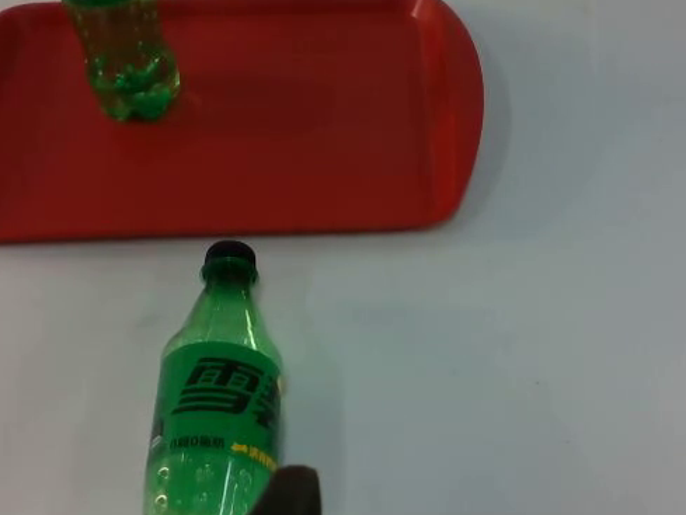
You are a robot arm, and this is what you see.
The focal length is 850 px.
Input: I need to know which of the surface at (x=351, y=229) and the surface at (x=685, y=472) is farther from the camera.
Output: Looks like the surface at (x=351, y=229).
Input: Depth reading at the surface at (x=449, y=462)? A rough figure will do.
Output: That's 423 millimeters.
Input: In this picture, how far from the camera is the surface at (x=344, y=449)? A rough figure will do.
Output: Maybe 432 millimeters.
